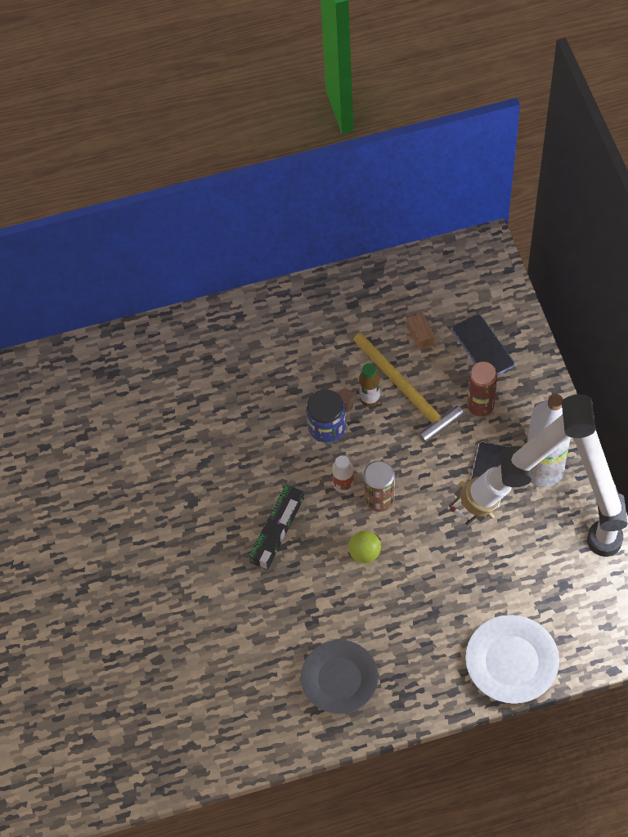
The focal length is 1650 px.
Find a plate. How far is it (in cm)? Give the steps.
Pixel: (339, 677)
Edges: (301, 676), (378, 676)
Apparent span = 378 - 301 = 77 px
True span ≈ 15.8 cm
Depth = focal length * true span / apparent span = 1650 * 15.8 / 77 = 338.6 cm
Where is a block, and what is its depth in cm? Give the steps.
Pixel: (420, 330)
Edges: (413, 315), (428, 346)
Apparent span = sqrt((428 - 413)^2 + (346 - 315)^2) = 34 px
True span ≈ 7.9 cm
Depth = focal length * true span / apparent span = 1650 * 7.9 / 34 = 383.4 cm
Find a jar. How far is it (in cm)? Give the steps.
Pixel: (325, 416)
Edges: (324, 390), (328, 442)
Apparent span = sqrt((328 - 324)^2 + (442 - 390)^2) = 52 px
True span ≈ 12.0 cm
Depth = focal length * true span / apparent span = 1650 * 12.0 / 52 = 380.8 cm
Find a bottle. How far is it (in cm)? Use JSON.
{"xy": [343, 475], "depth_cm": 352.4}
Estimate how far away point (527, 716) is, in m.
4.288
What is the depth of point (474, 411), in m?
3.650
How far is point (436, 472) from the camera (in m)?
3.608
